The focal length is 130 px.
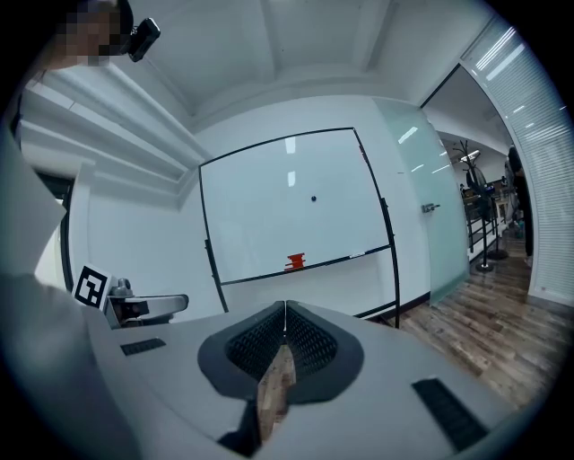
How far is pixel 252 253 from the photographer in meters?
0.84

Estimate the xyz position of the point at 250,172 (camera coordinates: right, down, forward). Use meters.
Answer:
(-0.248, -0.400, 0.851)

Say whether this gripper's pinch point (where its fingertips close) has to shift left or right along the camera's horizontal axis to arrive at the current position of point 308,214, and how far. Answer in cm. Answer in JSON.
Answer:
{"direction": "right", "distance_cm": 13.2}

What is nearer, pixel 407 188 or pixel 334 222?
pixel 334 222

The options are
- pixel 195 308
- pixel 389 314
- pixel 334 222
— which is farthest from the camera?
pixel 195 308

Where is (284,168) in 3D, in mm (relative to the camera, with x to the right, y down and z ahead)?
(-19, -412, 837)

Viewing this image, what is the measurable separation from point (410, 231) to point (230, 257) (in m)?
1.58

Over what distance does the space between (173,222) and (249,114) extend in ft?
4.70

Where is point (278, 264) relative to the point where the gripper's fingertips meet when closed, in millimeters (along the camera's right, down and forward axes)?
(-50, 150, 717)

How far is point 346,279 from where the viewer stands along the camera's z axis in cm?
108.6

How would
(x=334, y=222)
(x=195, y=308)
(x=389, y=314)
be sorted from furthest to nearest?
(x=195, y=308)
(x=389, y=314)
(x=334, y=222)

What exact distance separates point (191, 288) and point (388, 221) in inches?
73.01

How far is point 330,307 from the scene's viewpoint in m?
1.09

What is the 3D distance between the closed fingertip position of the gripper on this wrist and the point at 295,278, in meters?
1.07

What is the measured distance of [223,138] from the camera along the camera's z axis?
122.5cm

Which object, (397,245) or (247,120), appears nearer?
(397,245)

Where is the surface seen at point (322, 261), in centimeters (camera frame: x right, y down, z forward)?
(21.2, 18.4, 80.7)

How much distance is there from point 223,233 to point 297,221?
1.601 feet

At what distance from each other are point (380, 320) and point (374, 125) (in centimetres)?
200.6

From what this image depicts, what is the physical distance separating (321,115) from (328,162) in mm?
838

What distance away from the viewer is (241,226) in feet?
2.77

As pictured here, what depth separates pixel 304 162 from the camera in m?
0.83

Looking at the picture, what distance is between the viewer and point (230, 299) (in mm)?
1155

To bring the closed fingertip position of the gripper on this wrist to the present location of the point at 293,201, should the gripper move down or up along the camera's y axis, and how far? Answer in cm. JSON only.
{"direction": "up", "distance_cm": 23.9}

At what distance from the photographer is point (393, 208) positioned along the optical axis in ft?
3.52

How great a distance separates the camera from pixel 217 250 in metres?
0.85

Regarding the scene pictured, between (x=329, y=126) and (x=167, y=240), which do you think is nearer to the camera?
(x=167, y=240)
